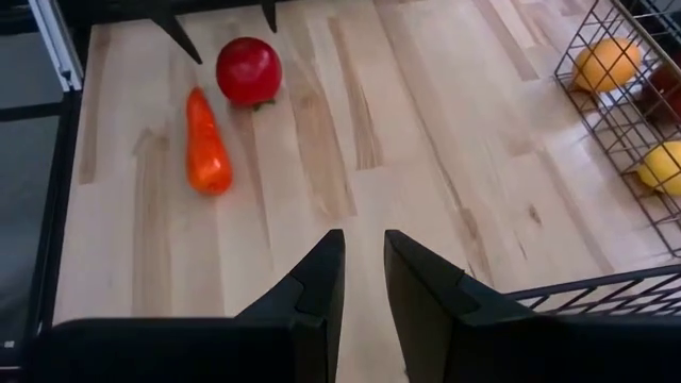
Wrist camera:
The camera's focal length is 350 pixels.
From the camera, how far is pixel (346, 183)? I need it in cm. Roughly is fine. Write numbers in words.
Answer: Thirty-five centimetres
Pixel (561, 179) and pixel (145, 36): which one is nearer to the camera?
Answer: Pixel (561, 179)
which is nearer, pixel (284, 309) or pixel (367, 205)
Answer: Pixel (284, 309)
